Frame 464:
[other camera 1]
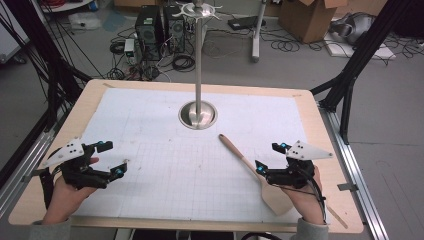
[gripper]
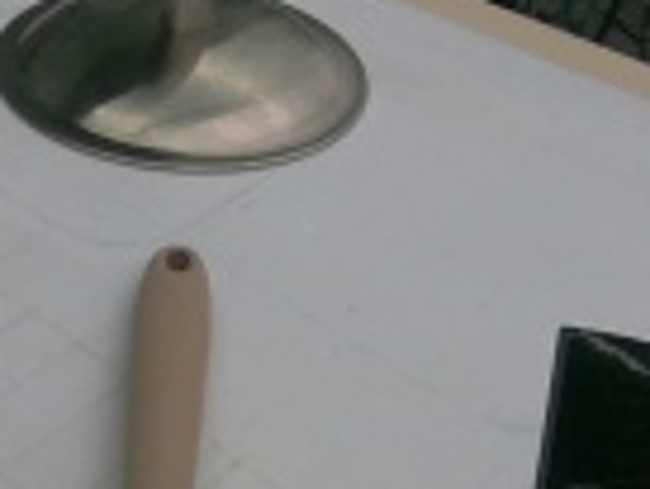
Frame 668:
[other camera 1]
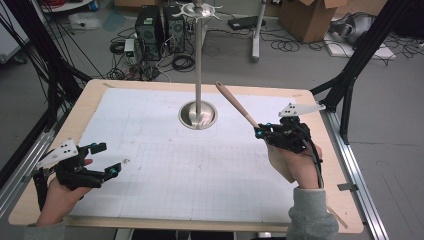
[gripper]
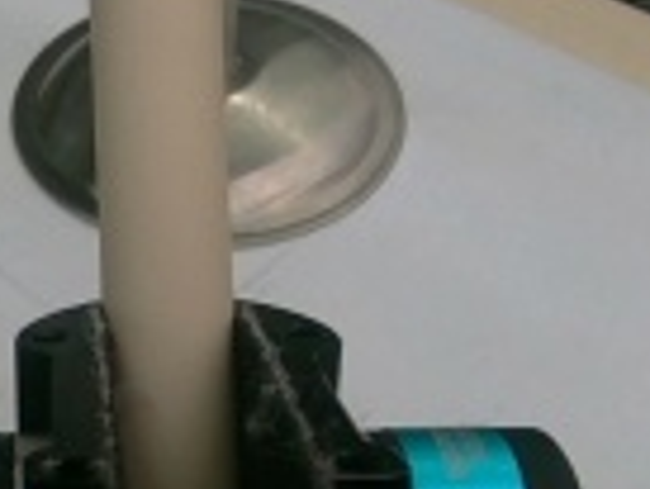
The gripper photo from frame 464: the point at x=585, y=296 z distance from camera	346mm
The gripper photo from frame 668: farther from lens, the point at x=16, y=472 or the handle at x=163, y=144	The handle at x=163, y=144
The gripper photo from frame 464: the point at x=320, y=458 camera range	270mm
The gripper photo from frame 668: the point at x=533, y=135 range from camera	410mm
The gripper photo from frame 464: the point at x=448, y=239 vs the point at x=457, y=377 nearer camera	The point at x=457, y=377
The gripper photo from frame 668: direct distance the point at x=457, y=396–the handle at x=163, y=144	237mm
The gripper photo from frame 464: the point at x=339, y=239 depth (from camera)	346mm
